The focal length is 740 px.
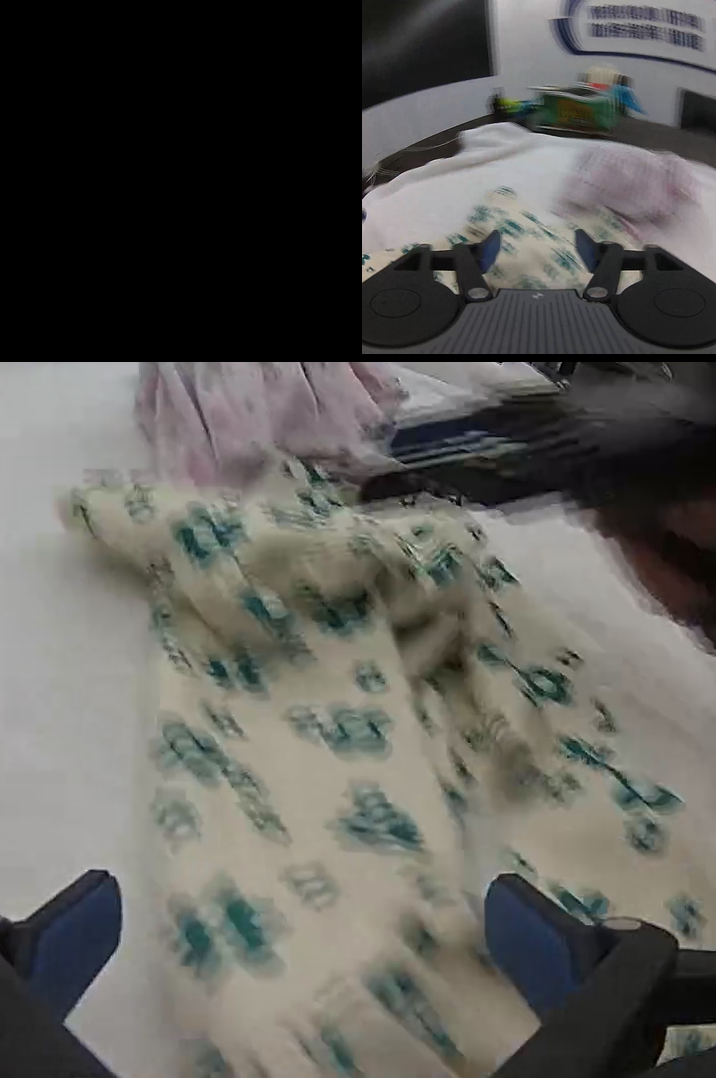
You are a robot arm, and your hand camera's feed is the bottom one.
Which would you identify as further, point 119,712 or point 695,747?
point 695,747

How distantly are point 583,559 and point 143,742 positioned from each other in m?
0.382

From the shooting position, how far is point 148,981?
193mm

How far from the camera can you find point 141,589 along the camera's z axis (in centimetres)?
34.8

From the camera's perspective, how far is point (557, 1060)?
68 millimetres

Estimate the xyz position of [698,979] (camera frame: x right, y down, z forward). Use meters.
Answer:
(0.047, 0.035, 0.088)

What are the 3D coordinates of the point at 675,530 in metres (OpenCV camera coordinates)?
(0.135, -0.079, 0.281)

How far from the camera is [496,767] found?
292 millimetres

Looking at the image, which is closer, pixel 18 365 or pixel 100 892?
pixel 100 892

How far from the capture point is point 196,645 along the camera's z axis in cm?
28.7

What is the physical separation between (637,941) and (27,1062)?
7.9 cm

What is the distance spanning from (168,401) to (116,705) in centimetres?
23.9

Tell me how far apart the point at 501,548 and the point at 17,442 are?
34.3cm

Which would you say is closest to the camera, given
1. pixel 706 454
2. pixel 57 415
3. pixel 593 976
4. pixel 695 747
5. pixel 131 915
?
pixel 593 976

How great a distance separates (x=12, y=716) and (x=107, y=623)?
7.6 cm

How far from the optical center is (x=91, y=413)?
495mm

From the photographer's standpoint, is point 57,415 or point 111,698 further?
point 57,415

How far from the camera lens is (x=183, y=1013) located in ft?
0.599

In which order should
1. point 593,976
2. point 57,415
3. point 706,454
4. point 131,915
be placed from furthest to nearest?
point 57,415, point 706,454, point 131,915, point 593,976

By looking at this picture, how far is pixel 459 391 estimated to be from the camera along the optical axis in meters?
0.797

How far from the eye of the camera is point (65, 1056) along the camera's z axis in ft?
0.212

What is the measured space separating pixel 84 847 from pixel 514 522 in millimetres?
428

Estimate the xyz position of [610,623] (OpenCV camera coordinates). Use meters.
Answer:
(0.166, -0.063, 0.460)
